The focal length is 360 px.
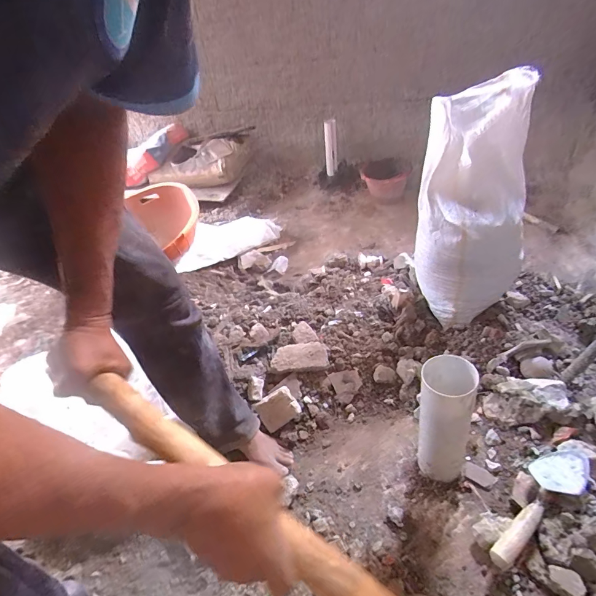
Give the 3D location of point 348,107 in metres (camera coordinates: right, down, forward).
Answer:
(0.231, -0.879, 1.637)

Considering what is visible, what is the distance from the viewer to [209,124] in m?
1.891

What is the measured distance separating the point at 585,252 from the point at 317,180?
3.999 ft

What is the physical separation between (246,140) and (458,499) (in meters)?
1.714

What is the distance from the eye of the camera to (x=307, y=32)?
1.492m

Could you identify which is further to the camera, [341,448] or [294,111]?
[294,111]

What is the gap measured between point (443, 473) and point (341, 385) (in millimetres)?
302

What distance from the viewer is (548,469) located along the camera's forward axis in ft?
2.184

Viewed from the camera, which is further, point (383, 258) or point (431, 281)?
point (383, 258)

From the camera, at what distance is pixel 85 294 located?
0.395m

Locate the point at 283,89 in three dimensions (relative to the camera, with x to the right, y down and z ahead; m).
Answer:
(-0.069, -0.990, 1.685)

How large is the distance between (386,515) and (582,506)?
345 millimetres

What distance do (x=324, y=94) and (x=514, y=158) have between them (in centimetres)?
104.1

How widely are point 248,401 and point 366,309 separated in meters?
0.460

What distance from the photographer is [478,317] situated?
1021 mm

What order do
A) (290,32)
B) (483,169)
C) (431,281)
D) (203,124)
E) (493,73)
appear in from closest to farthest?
(483,169), (431,281), (493,73), (290,32), (203,124)

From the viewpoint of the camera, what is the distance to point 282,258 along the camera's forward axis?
1.445 metres

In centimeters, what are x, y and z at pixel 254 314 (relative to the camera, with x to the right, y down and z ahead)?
(-13.5, 5.1, 110.8)

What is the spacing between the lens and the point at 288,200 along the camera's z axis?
1802mm

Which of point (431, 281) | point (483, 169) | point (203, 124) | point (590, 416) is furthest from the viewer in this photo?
point (203, 124)

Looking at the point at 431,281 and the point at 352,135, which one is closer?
the point at 431,281

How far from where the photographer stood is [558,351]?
84.7cm

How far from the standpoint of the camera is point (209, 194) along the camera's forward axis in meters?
1.739
